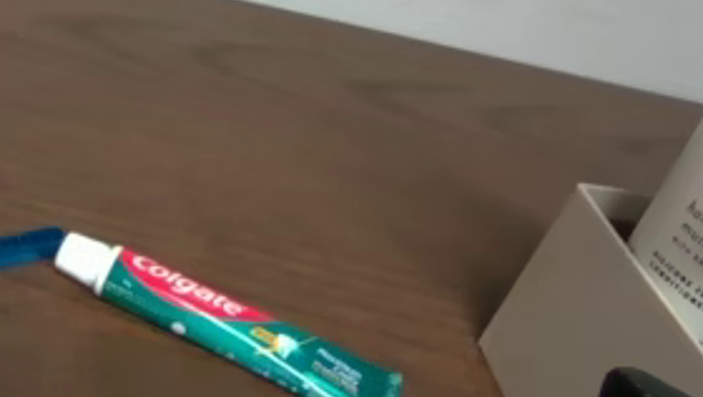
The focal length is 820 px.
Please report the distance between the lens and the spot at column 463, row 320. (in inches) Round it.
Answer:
Approximately 16 inches.
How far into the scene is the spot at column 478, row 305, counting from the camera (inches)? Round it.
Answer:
Approximately 16 inches.
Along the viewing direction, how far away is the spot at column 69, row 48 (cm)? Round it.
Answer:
Approximately 47 centimeters.
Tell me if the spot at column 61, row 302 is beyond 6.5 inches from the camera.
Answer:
Yes.
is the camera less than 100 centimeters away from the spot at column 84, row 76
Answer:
Yes.
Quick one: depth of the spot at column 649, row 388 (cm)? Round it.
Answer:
Approximately 10 centimeters.
